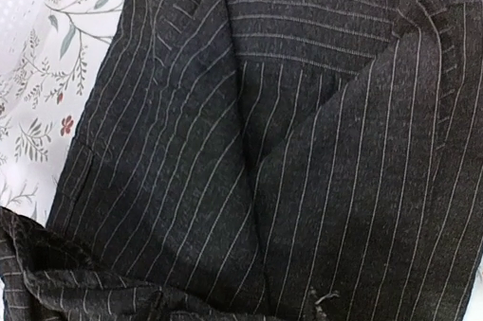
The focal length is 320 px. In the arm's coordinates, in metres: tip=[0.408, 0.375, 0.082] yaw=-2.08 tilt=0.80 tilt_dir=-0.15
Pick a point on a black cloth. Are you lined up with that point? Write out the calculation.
Black cloth: pixel (291, 131)
Going straight down, the gripper lands at: (276, 279)
Offset right in the image: about 0.011 m
Offset up in the image: about 0.075 m
Image right, in the arm's axes = (cos(yaw), sin(yaw)) = (cos(-2.08), sin(-2.08)) = (-0.487, -0.873)
Image up, in the arm's axes = (-sin(yaw), cos(yaw)) = (0.873, -0.487)
Move = offset right * image right + offset up * image up = 0.011 * (-0.487, -0.873) + 0.075 * (0.873, -0.487) = (0.060, -0.046) m
Target = tip + move = (0.408, 0.375) + (0.060, -0.046) = (0.468, 0.329) m
Distance to move = sqrt(0.060^2 + (-0.046)^2) = 0.076 m
Lined up (within 0.02 m)? 0.076 >= 0.02, so no
